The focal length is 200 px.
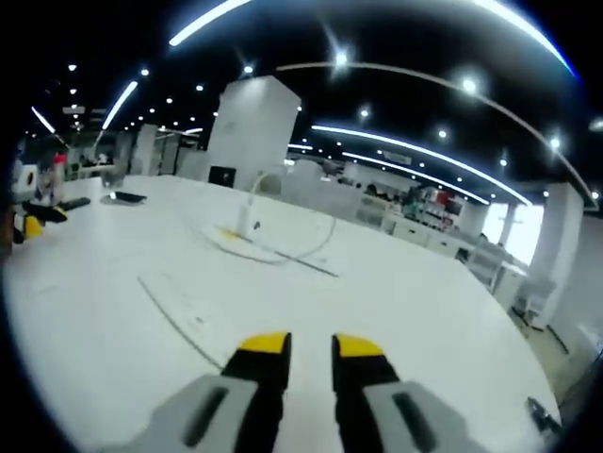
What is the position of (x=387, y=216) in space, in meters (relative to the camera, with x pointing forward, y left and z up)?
(2.026, -0.881, 0.262)

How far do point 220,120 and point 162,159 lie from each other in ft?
8.568

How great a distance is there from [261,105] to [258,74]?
69.8 cm

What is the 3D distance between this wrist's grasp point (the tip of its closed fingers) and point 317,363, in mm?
53

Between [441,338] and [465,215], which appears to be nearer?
[441,338]

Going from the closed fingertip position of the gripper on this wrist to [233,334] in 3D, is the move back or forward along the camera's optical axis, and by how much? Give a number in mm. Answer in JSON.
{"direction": "forward", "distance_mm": 27}

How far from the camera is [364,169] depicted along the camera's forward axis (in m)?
5.031

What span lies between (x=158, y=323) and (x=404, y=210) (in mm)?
5216

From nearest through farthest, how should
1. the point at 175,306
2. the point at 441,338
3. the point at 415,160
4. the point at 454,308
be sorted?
1. the point at 175,306
2. the point at 441,338
3. the point at 454,308
4. the point at 415,160

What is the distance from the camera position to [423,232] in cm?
218.0

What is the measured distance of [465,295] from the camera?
1.213 feet

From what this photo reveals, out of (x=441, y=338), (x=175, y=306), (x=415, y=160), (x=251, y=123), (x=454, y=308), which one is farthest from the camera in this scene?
(x=415, y=160)

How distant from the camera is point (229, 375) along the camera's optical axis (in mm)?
64

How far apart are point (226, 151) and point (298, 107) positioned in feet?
5.396

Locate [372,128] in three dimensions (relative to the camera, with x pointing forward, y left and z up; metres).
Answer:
(3.931, -1.541, 2.610)

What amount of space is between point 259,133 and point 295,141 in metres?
2.391

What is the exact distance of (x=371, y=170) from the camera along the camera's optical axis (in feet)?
16.279

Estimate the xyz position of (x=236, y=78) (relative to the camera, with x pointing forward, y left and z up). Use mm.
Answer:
(2555, 1287, 2952)

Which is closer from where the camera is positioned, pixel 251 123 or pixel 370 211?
pixel 370 211

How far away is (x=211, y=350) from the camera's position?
0.424ft

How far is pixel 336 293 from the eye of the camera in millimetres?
276

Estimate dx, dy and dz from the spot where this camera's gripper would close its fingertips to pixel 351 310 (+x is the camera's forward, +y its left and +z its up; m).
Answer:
(0.111, -0.046, -0.034)

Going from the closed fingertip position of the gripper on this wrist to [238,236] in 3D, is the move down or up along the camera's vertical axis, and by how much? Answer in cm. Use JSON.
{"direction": "up", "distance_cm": 6.4}

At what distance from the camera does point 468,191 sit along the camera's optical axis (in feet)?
13.036

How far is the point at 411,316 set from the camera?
0.816 feet

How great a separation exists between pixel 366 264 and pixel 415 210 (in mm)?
4878

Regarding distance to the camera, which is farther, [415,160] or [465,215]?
[415,160]
